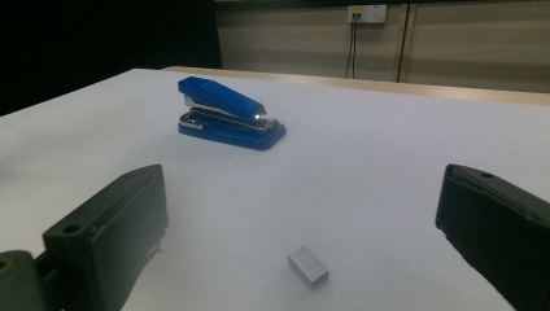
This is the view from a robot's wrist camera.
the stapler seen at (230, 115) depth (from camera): 31.7 centimetres
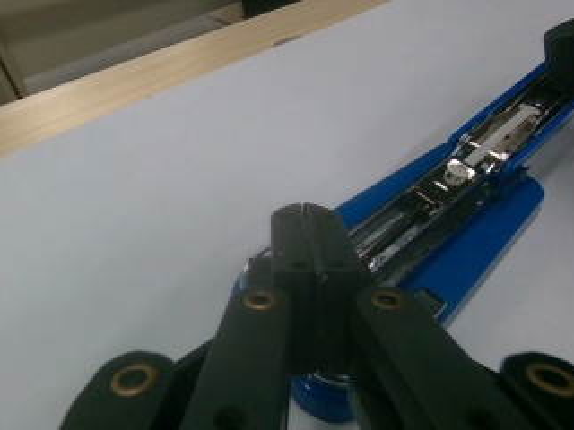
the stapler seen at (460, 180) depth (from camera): 13.8 centimetres
